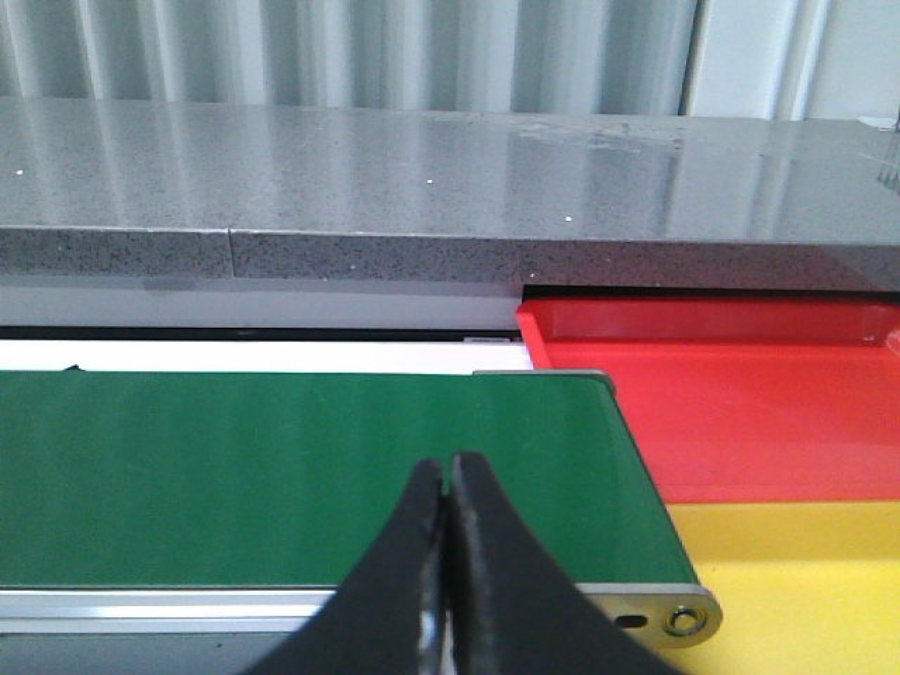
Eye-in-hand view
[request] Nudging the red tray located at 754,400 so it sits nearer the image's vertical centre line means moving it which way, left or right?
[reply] Left
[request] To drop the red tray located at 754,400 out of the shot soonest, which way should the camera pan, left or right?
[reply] Left
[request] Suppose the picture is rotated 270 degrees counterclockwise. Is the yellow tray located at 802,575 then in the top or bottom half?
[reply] Bottom
